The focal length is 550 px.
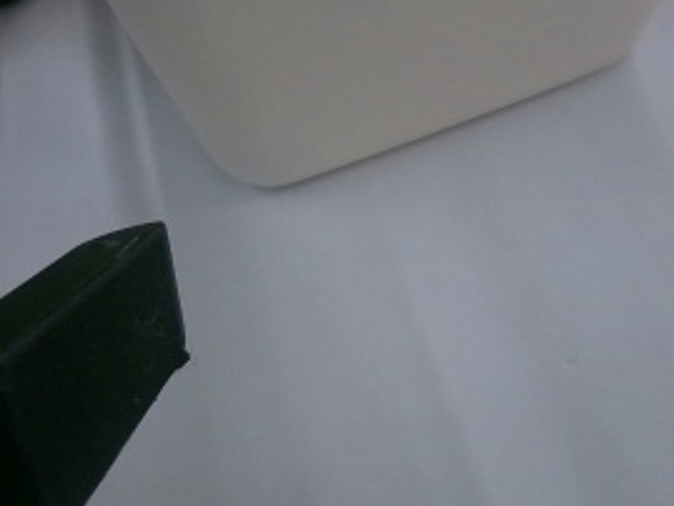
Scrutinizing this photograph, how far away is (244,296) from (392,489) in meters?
0.11

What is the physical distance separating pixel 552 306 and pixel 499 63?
115 millimetres

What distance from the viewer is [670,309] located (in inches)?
9.07

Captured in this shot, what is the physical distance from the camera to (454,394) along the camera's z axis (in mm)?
231

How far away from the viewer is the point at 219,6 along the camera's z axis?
0.568 ft

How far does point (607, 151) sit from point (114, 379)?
26.7cm

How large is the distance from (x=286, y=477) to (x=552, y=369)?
12.1 centimetres

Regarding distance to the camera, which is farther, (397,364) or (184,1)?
(397,364)

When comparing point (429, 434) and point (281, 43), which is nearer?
point (281, 43)

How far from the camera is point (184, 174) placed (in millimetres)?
302

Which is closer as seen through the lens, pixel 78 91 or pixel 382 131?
pixel 382 131

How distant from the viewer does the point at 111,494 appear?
23.7 cm

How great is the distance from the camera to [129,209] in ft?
0.98

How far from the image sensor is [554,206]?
261 millimetres

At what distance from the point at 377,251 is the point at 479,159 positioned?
7.5 centimetres

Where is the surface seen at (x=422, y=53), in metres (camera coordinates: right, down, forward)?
(0.035, -0.082, 0.220)

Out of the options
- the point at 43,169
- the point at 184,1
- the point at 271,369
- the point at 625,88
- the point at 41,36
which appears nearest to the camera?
the point at 184,1

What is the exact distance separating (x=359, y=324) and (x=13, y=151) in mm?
221

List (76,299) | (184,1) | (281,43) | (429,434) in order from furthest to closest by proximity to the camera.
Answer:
1. (429,434)
2. (281,43)
3. (184,1)
4. (76,299)

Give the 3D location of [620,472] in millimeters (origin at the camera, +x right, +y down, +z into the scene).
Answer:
(114, 89, 207)

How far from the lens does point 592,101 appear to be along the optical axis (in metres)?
0.28

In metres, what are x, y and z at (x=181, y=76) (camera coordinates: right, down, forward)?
(-0.056, -0.065, 0.207)

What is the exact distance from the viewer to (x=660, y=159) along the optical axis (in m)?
0.26
